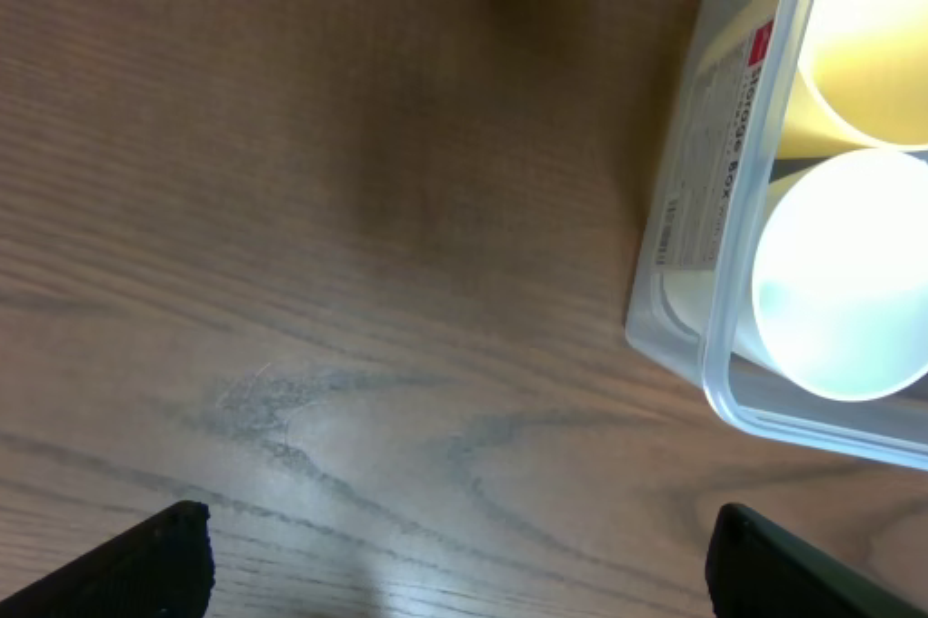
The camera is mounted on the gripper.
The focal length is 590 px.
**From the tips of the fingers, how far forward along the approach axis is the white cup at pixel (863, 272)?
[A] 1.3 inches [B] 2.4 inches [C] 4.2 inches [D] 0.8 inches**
C

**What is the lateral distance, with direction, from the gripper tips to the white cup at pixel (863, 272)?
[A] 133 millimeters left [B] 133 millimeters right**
B

